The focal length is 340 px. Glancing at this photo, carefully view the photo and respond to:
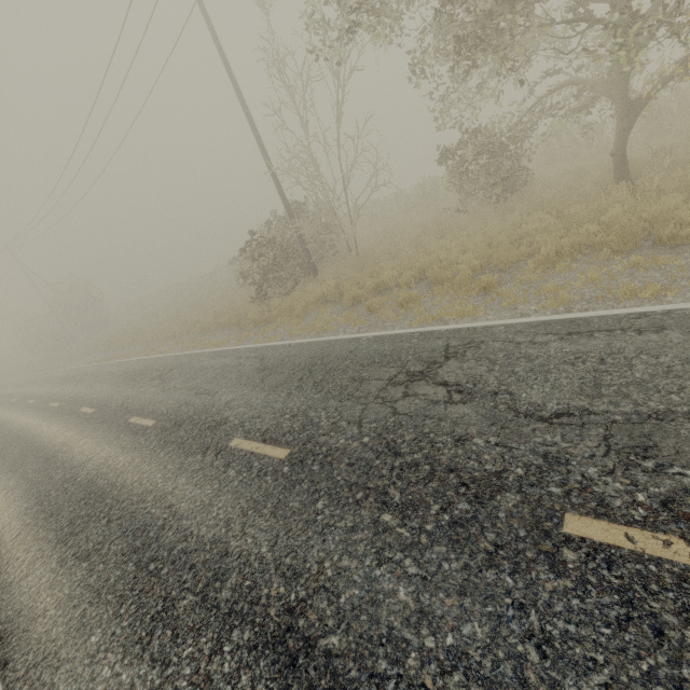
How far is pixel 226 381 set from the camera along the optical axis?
8.84 metres

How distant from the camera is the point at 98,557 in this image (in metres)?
4.90

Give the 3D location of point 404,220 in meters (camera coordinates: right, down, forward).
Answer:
(3.36, -7.00, 19.39)

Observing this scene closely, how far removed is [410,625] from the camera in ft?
8.59

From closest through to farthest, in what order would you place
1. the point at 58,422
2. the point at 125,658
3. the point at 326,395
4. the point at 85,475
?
the point at 125,658 < the point at 326,395 < the point at 85,475 < the point at 58,422

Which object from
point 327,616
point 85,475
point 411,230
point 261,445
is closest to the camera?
point 327,616

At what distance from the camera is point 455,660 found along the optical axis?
92.1 inches

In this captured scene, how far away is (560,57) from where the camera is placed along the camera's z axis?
34.5 feet

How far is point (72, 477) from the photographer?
25.1ft

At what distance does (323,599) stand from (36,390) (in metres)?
25.8

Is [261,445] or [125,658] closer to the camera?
[125,658]

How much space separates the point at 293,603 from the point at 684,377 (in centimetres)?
442

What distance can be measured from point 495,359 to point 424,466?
2139 mm

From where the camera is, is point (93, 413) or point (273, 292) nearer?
point (93, 413)

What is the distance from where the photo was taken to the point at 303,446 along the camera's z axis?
5.07m

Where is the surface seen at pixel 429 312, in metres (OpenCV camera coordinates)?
(1.97, -0.76, 8.02)

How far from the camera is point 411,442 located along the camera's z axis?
4.25 metres

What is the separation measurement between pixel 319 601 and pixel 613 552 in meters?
2.37

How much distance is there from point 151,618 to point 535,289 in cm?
780

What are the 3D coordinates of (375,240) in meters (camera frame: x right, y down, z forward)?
(1.59, -5.40, 17.89)

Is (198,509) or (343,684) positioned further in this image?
(198,509)

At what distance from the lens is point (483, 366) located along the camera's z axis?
5.05 m

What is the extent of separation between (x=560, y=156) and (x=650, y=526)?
18041 millimetres
